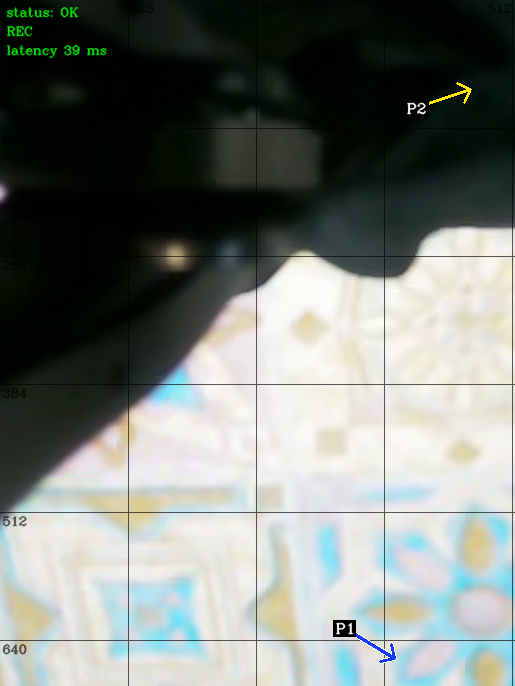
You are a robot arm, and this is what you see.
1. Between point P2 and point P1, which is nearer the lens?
Point P2
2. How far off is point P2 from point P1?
16.3 cm
